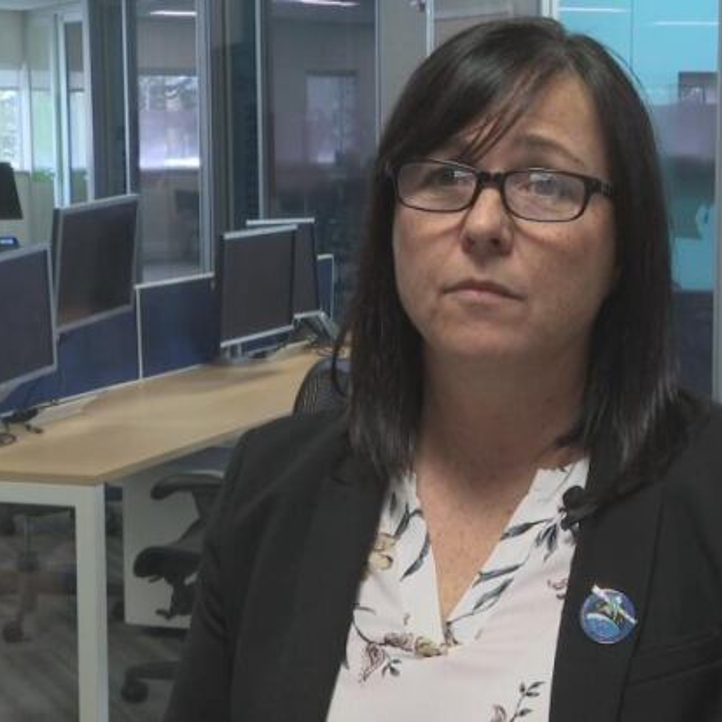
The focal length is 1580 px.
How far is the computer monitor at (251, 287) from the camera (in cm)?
486.7
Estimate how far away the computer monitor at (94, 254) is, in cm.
426.2
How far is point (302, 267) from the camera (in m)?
5.21
